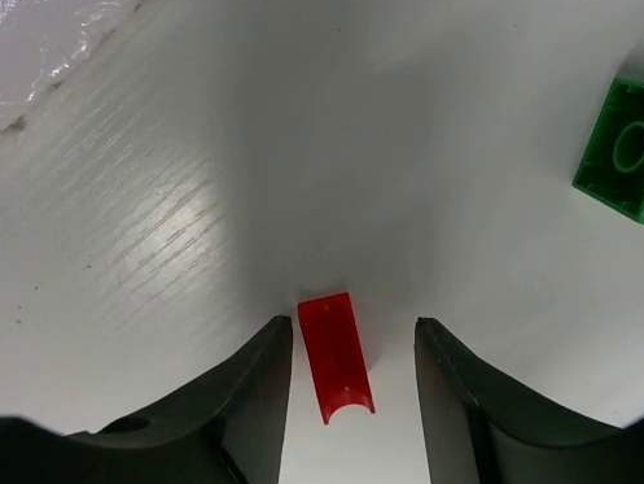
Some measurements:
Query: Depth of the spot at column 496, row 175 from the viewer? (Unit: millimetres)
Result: 140 mm
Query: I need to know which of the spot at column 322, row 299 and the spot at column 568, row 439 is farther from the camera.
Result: the spot at column 322, row 299
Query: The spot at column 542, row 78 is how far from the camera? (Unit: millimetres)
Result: 130 mm
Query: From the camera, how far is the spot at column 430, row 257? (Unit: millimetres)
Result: 148 mm
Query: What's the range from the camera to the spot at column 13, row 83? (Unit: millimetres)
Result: 122 mm
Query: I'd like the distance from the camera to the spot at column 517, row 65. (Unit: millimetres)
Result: 129 mm
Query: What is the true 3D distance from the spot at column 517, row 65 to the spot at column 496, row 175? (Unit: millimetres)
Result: 29 mm
